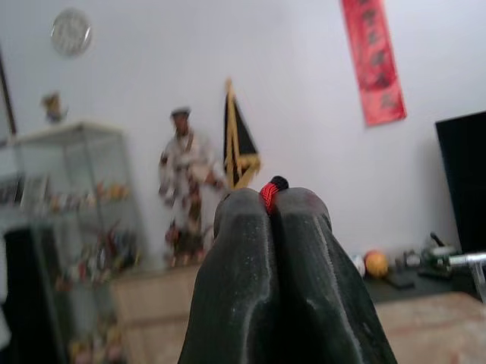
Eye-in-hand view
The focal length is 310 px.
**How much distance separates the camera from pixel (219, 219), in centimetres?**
About 8.2 centimetres

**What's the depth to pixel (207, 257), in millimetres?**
About 71 millimetres

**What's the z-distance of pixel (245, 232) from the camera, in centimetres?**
About 6.8 centimetres

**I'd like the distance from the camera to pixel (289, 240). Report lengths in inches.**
About 2.6 inches

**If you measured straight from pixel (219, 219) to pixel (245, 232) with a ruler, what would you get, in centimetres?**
About 1.6 centimetres

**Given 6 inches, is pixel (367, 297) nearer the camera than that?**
Yes

